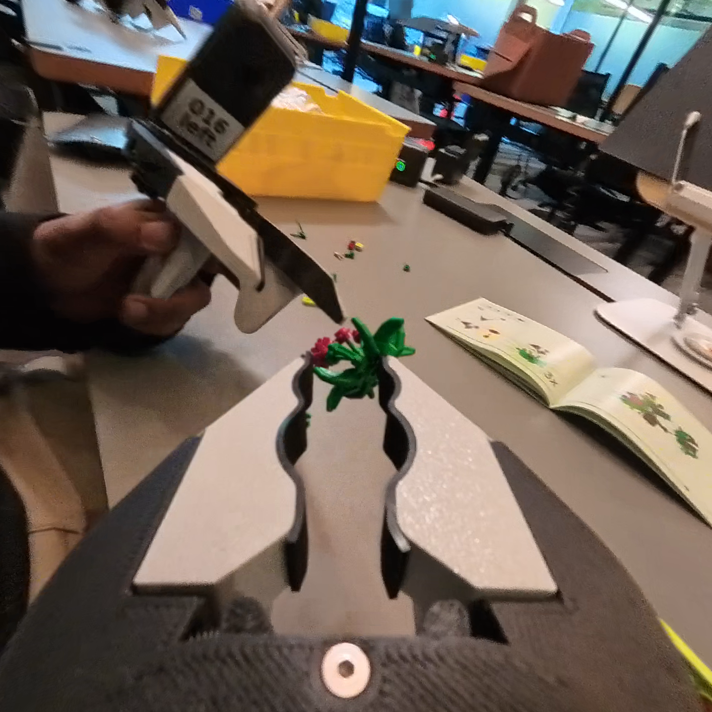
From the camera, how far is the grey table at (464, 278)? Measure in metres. 0.488 m
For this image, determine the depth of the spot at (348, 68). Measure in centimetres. 159.9 cm
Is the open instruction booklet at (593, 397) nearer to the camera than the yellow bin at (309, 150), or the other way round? the open instruction booklet
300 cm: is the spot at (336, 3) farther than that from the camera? yes
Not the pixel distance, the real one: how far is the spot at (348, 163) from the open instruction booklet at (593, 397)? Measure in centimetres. 42.5 cm
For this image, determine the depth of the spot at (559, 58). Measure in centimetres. 211.3 cm
